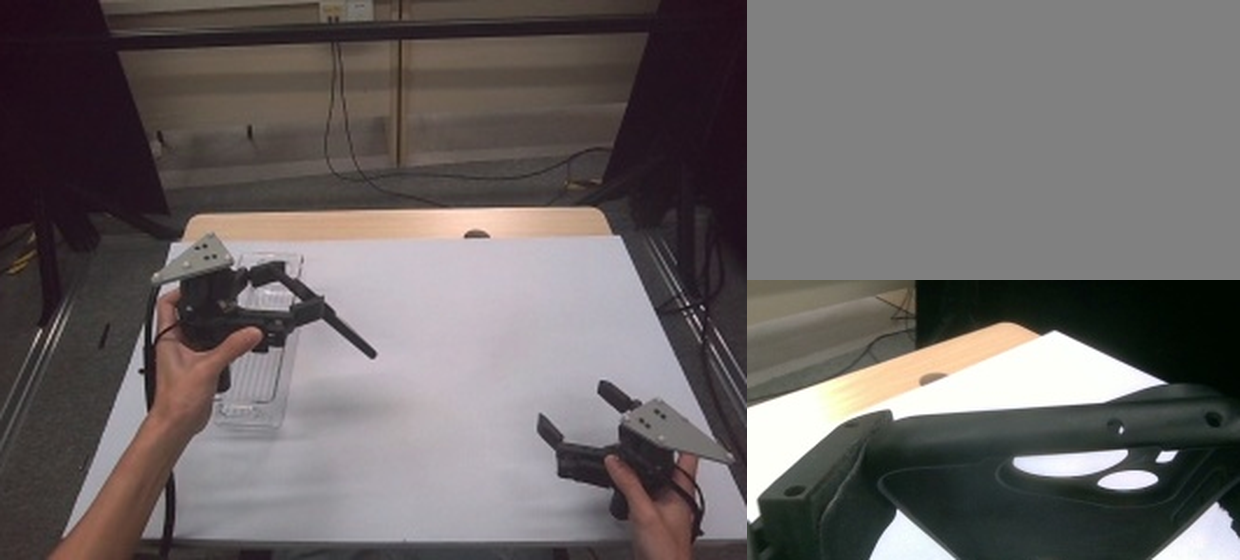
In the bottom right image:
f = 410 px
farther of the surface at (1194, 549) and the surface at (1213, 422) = surface at (1194, 549)
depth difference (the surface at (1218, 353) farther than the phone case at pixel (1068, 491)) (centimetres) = 89.0
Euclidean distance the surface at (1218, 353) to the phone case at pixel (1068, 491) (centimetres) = 106.3
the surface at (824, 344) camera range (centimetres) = 191.7
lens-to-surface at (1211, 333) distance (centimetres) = 98.6
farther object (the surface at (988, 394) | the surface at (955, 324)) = surface at (955, 324)
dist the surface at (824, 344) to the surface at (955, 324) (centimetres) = 67.7
